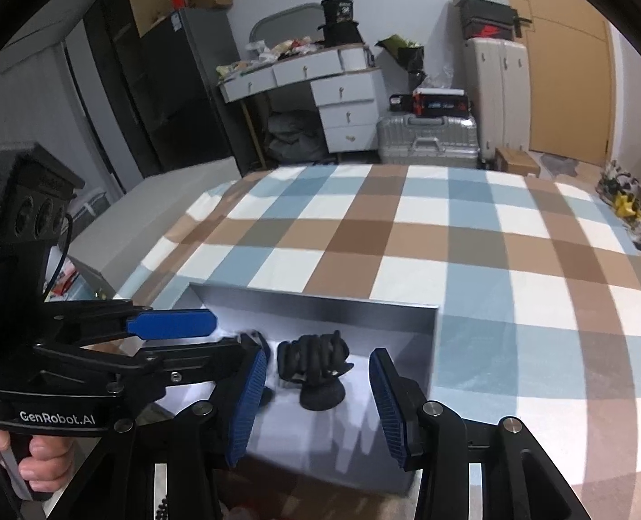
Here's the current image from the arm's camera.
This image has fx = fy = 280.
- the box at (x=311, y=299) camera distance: 16.2 centimetres
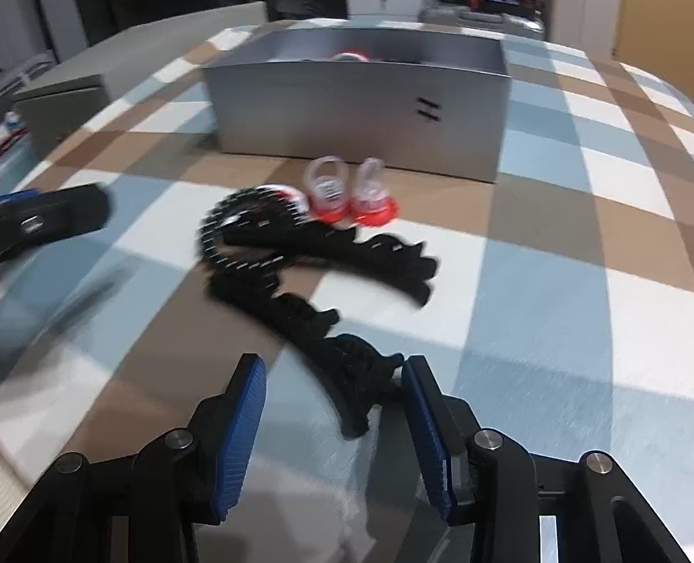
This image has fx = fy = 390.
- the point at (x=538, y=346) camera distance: 13.3 centimetres
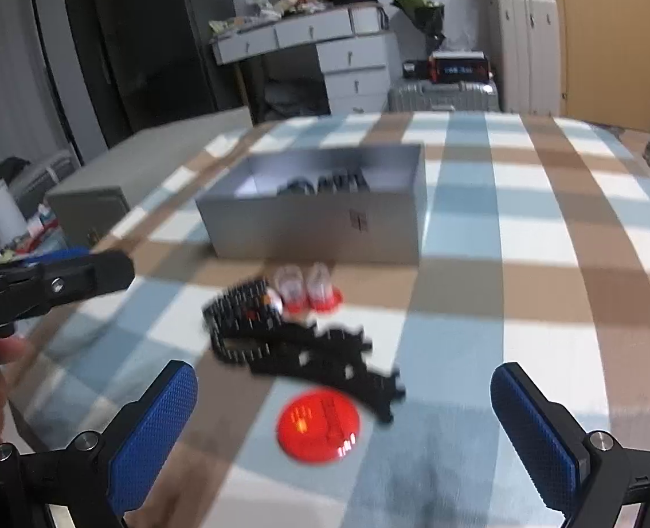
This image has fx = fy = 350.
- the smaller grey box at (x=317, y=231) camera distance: 26.2 centimetres
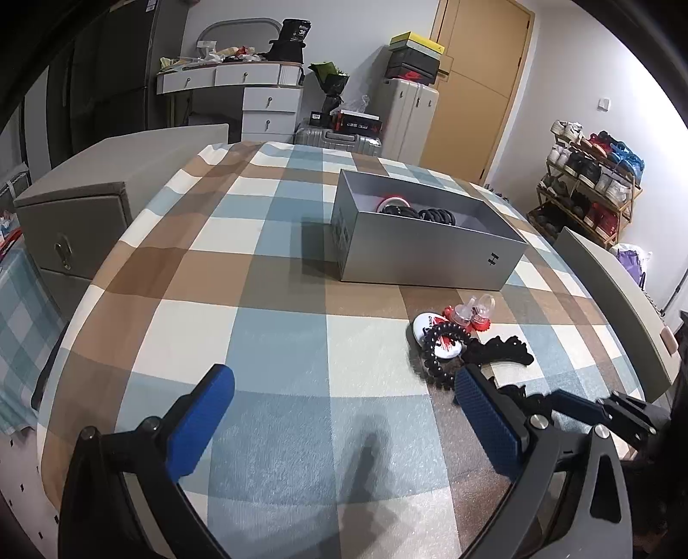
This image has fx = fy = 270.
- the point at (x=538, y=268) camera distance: 32.7 centimetres
